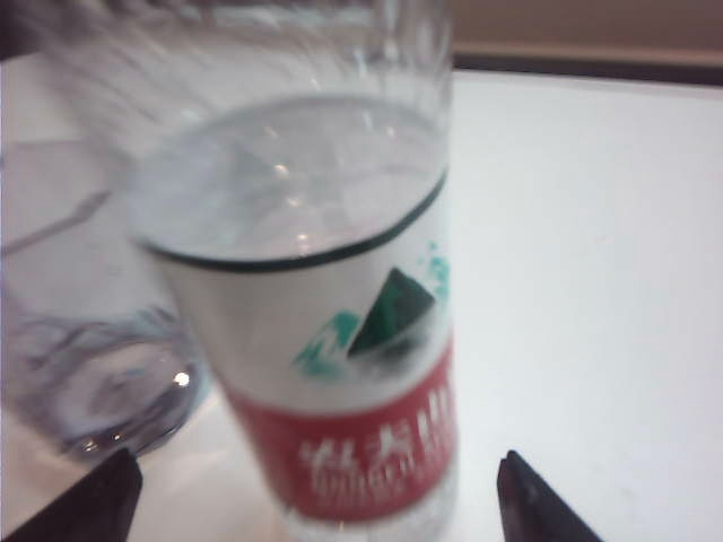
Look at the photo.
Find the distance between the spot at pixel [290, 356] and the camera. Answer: 9.1 centimetres
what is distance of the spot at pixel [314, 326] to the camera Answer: 8.6 centimetres
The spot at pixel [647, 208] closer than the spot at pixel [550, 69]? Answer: Yep
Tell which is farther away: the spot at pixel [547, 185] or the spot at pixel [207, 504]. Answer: The spot at pixel [547, 185]
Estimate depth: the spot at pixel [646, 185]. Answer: 30.2 centimetres
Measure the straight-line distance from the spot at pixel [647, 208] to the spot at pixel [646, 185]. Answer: 2.4 centimetres
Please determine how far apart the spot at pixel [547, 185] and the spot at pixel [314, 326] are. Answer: 26.4 centimetres
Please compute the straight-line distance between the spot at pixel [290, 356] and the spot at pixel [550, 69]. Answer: 45.9 centimetres
